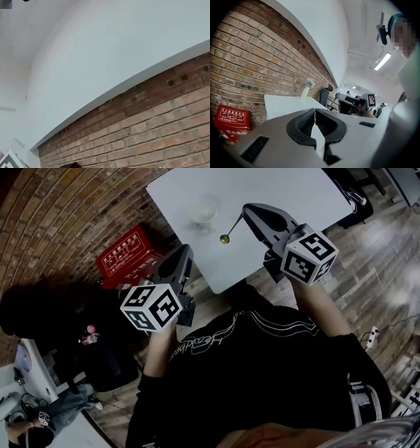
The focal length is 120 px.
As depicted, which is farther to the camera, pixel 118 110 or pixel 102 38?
pixel 102 38

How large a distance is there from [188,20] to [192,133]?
0.547 m

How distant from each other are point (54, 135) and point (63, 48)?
1.008 m

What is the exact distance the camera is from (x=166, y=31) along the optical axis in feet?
1.807

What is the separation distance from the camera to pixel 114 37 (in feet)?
2.744

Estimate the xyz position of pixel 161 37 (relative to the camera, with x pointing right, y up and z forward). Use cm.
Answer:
(25.3, 24.2, 56.4)

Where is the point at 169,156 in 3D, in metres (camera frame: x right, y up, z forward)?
(0.295, -0.355, 0.477)

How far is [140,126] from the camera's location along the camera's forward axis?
0.659 metres

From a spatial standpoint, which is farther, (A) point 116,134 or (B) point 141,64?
(A) point 116,134

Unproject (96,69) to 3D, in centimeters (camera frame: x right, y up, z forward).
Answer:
(-5.3, 9.2, 86.4)

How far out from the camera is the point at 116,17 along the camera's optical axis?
0.910 m

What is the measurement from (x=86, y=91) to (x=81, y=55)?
1.161ft

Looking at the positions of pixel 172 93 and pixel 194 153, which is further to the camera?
pixel 172 93

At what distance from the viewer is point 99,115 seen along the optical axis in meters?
0.956

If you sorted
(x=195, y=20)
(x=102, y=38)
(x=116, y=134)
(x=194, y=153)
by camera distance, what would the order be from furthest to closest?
(x=102, y=38)
(x=116, y=134)
(x=195, y=20)
(x=194, y=153)

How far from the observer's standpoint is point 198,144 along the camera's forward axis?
392 millimetres

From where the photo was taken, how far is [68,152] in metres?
1.210

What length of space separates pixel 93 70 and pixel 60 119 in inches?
21.71

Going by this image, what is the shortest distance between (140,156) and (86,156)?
1.781 ft

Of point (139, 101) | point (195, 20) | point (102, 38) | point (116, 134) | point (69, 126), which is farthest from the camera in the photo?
point (69, 126)

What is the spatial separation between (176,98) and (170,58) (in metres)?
0.207

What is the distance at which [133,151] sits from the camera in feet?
2.123

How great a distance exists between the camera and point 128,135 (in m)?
0.704
